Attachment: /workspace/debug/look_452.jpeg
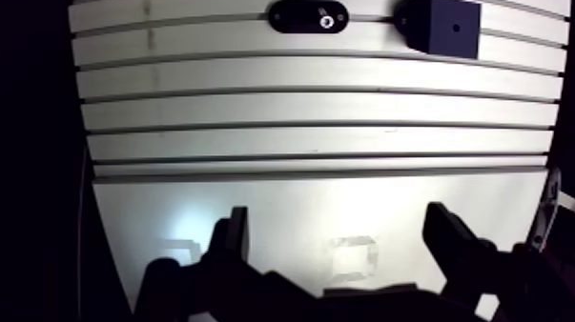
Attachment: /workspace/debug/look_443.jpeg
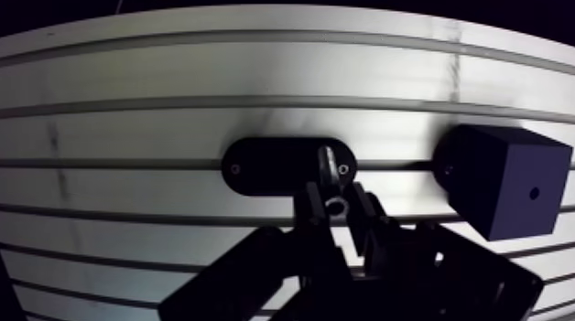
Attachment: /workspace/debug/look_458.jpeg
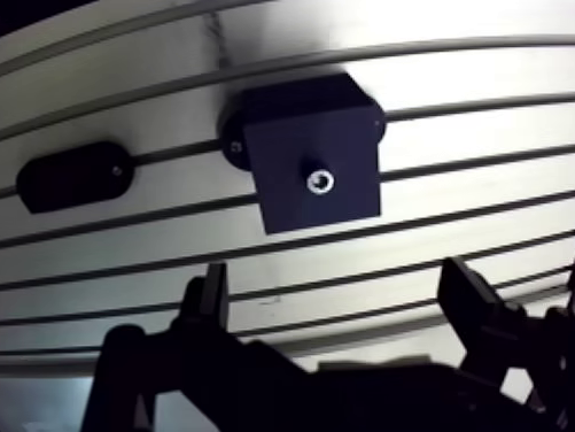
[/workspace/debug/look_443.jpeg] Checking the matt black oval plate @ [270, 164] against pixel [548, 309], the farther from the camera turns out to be pixel [548, 309].
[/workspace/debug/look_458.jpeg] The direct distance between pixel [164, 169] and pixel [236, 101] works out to 7.7 cm.
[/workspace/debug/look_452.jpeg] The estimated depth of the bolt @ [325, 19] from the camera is 42.3 cm.
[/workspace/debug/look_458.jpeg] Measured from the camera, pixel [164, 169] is 32.3 cm away.
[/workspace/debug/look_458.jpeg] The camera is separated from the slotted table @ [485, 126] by 32.1 cm.
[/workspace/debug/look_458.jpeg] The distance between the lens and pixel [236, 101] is 29.9 cm.
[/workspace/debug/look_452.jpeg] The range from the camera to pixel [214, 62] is 47.2 cm.
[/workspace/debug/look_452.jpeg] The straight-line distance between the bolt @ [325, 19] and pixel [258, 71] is 11.5 cm.
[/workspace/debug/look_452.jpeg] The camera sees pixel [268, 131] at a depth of 51.6 cm.
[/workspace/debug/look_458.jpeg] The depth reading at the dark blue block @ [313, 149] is 24.7 cm.
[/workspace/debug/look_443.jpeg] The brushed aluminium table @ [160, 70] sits 25.2 cm from the camera.
